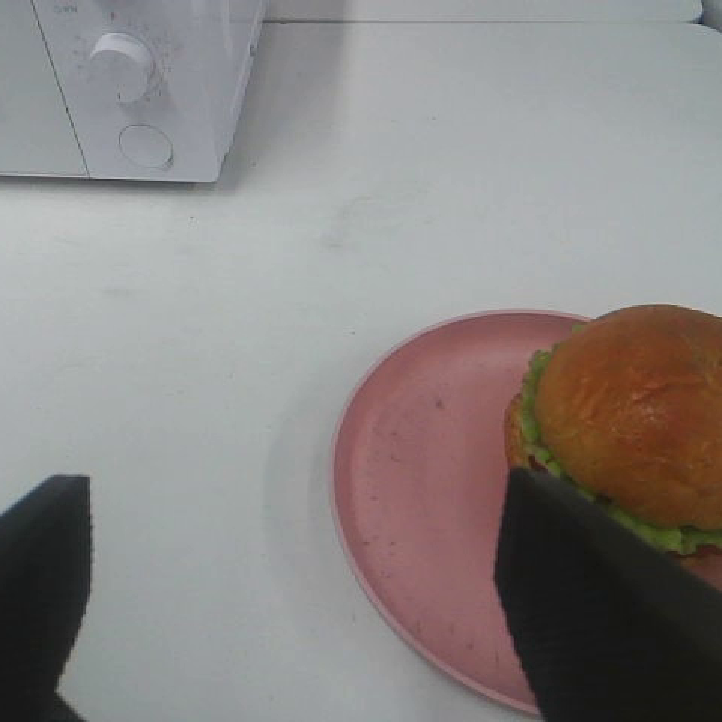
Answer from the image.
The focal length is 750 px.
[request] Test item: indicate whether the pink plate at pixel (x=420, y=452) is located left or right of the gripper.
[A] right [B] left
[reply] [A]
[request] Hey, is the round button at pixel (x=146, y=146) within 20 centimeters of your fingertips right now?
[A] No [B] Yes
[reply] [A]
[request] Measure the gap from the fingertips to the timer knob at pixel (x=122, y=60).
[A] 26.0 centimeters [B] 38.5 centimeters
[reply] [B]
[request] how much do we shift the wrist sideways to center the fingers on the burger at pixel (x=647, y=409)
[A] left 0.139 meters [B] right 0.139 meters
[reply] [B]
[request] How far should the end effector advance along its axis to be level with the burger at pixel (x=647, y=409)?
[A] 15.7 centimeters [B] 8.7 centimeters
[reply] [A]
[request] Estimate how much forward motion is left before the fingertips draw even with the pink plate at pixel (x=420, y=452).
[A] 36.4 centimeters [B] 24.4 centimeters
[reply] [B]
